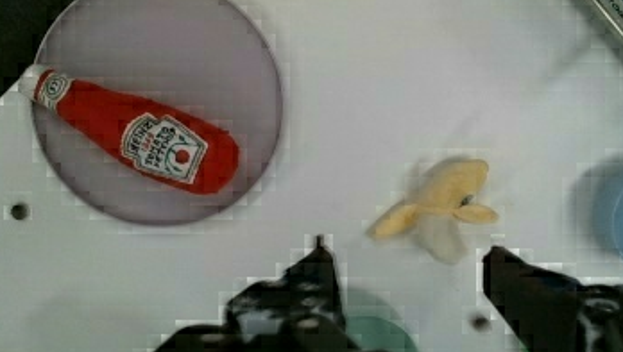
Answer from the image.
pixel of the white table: (366, 97)
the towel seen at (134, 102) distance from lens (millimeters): not in this picture
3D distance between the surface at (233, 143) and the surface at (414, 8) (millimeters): 237
